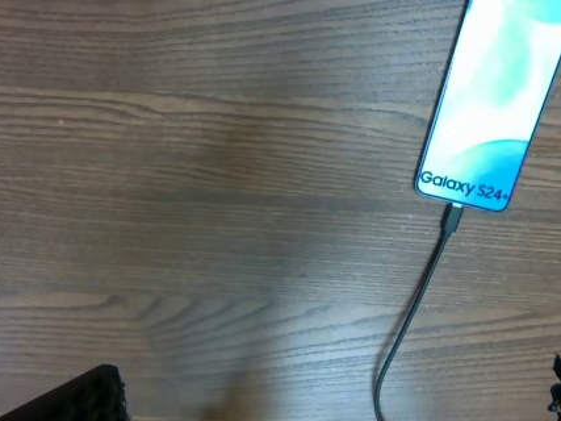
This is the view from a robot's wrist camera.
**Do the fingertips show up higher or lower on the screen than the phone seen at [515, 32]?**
Lower

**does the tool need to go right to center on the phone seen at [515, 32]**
Yes

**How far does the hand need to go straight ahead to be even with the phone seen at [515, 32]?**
About 25.5 cm

